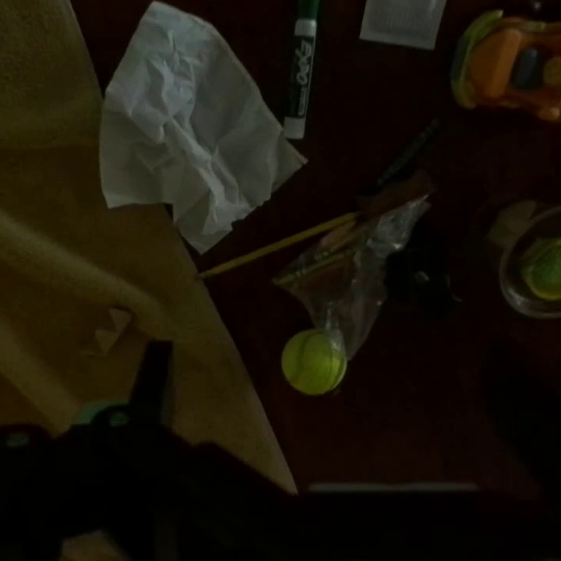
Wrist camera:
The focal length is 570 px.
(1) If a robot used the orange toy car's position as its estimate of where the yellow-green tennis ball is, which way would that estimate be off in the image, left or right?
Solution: Right
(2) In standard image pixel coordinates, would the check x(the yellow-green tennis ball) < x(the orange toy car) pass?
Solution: Yes
